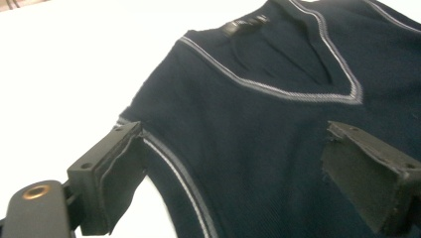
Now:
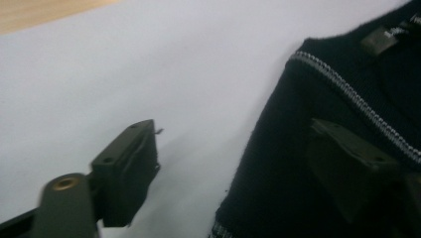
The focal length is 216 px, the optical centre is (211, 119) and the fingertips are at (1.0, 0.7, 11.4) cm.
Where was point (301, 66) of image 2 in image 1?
[182, 45]
